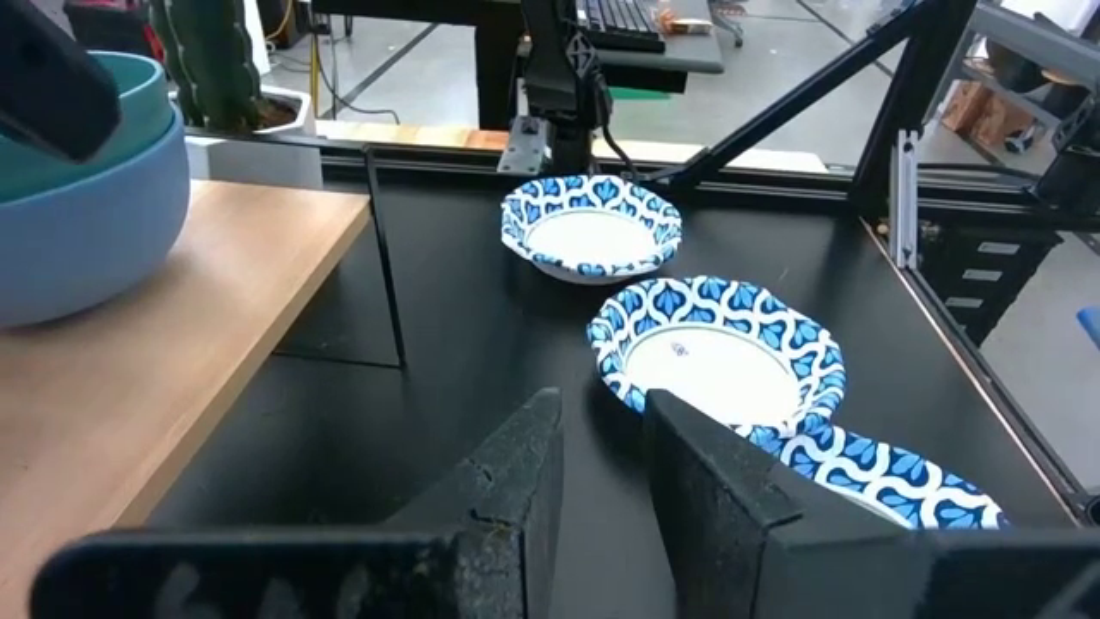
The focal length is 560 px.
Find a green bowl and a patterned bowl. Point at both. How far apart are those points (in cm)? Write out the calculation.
Green bowl: pixel (36, 172), depth ≈ 19.6 cm
Patterned bowl: pixel (590, 226), depth ≈ 59.3 cm
Difference across the image ≈ 22.6 cm
Depth difference = 59.3 − 19.6 = 39.7 cm
Total distance = √(difference across the image² + depth difference²) = √(22.6² + 39.7²) = 45.7 cm
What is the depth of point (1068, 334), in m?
1.833
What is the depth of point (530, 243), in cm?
56.0
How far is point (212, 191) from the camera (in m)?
0.345
